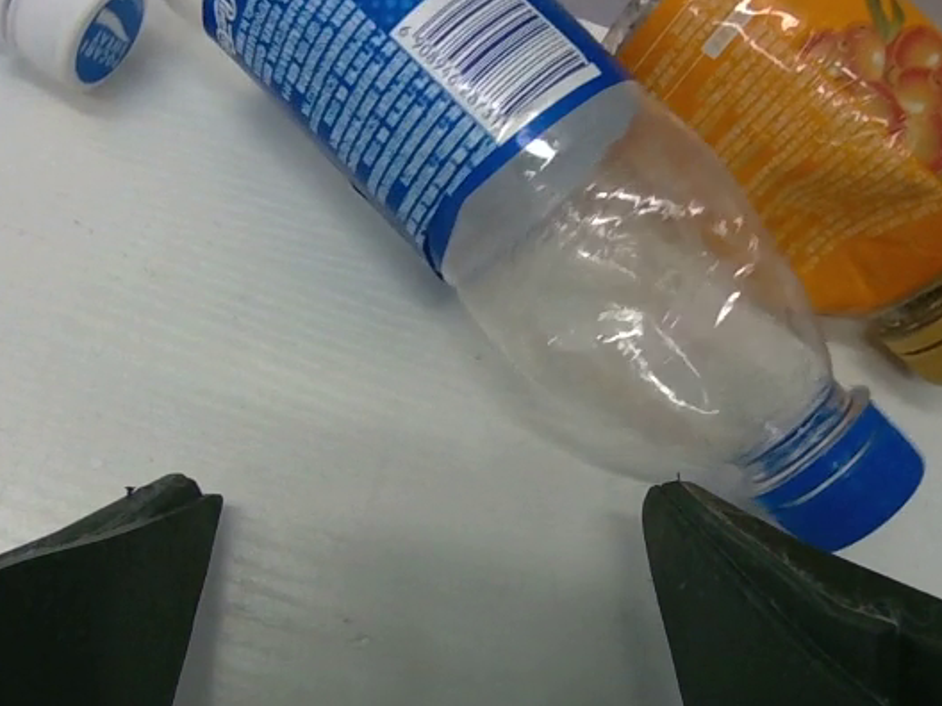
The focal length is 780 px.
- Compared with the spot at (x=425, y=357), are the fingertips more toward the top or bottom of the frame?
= bottom
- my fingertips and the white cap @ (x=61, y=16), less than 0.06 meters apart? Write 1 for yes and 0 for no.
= 0
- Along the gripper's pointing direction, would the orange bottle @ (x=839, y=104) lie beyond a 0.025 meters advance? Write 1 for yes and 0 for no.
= 1
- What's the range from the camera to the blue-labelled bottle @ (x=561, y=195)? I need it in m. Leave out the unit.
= 0.137
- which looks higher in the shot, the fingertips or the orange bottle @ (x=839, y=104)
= the orange bottle @ (x=839, y=104)
